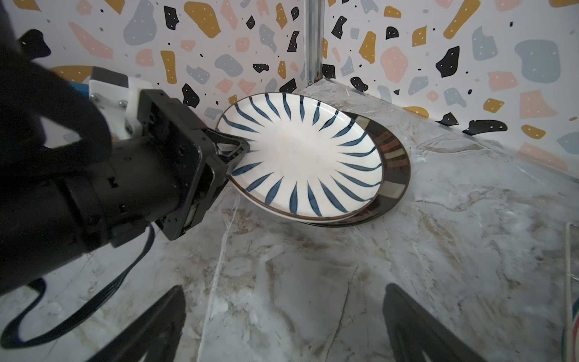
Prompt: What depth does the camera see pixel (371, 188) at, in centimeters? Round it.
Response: Approximately 22 centimeters

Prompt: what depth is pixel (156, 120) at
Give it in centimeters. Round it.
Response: Approximately 14 centimeters

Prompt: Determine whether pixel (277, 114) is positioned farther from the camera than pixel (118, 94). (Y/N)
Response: Y

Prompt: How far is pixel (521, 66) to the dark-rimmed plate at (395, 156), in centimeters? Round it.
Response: Approximately 21 centimeters

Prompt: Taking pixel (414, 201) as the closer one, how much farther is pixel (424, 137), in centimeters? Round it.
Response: Approximately 8 centimeters

